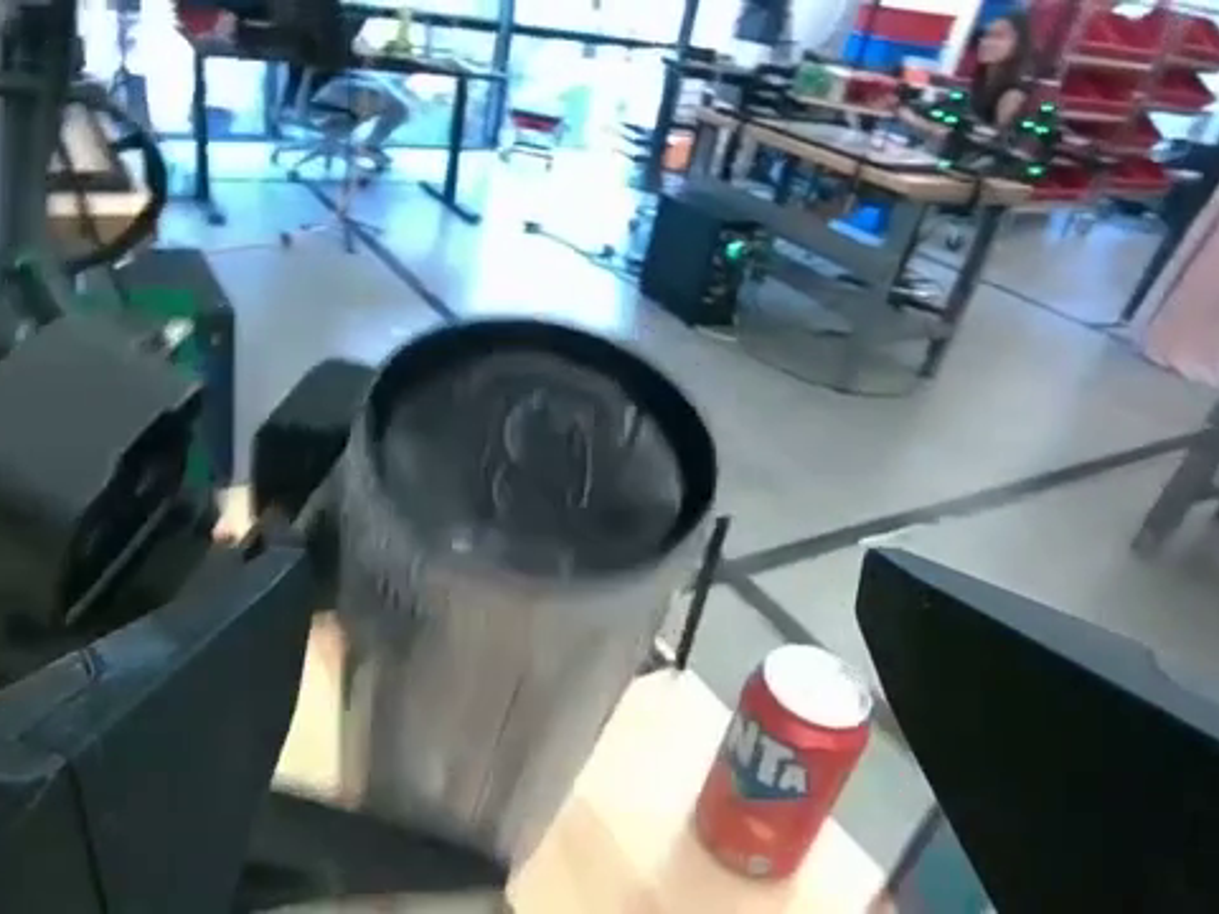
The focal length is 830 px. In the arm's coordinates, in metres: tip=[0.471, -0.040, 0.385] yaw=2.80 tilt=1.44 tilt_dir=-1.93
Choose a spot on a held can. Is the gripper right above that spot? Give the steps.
Held can: pixel (521, 509)
Where the gripper would land: (603, 613)
Error right in the picture ≈ -0.012 m
Error up in the picture ≈ 0.019 m
Picture right, in the arm's axes = (cos(yaw), sin(yaw)) = (cos(2.80), sin(2.80)) = (-0.942, 0.335)
Picture up, in the arm's axes = (-sin(yaw), cos(yaw)) = (-0.335, -0.942)
Move = error right × picture right + error up × picture up = -0.012 × (-0.942, 0.335) + 0.019 × (-0.335, -0.942) = (0.005, -0.022) m
Target = tip + move = (0.471, -0.040) + (0.005, -0.022) = (0.476, -0.062) m
Distance to move = √(0.005² + (-0.022)²) = 0.023 m
Lined up (within 0.02 m)? 0.023 ≥ 0.02, so no
